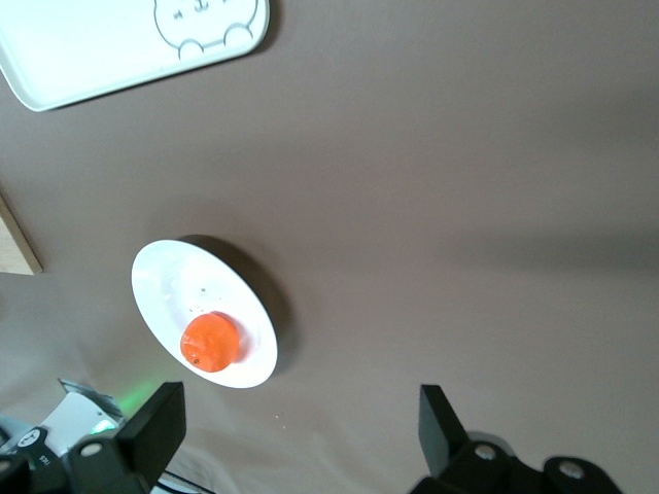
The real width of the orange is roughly 7.0 cm.
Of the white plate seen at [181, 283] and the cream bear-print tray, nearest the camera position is the cream bear-print tray.
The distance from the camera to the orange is 48.5 cm.
